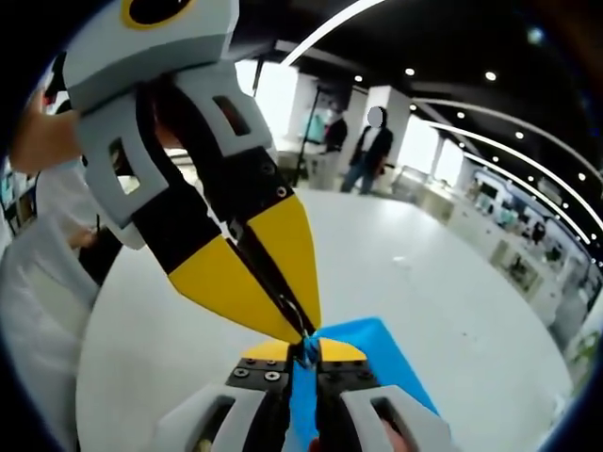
Operator: Can you tell how far the spot at pixel <342, 331> is from the camera in mm?
Robot: 200 millimetres
Operator: Camera-to-spot at pixel <454, 116> range in mm?
Robot: 2603 millimetres
Operator: What depth would a depth sensor at the camera report for the spot at pixel <272, 253> in mm?
Robot: 67 millimetres
Operator: Relative to the camera, is the spot at pixel <406, 263> nearer than the spot at pixel <351, 229>? True or false?
Robot: true
Operator: How far back is the spot at pixel <426, 140> relative to the spot at pixel <363, 224>, as seen by the camera in mm?
Robot: 2788 millimetres
Operator: Find the real distance, not the image one, between the spot at pixel <272, 253> and the spot at pixel <363, 224>. Answer in mm.
Robot: 537 millimetres
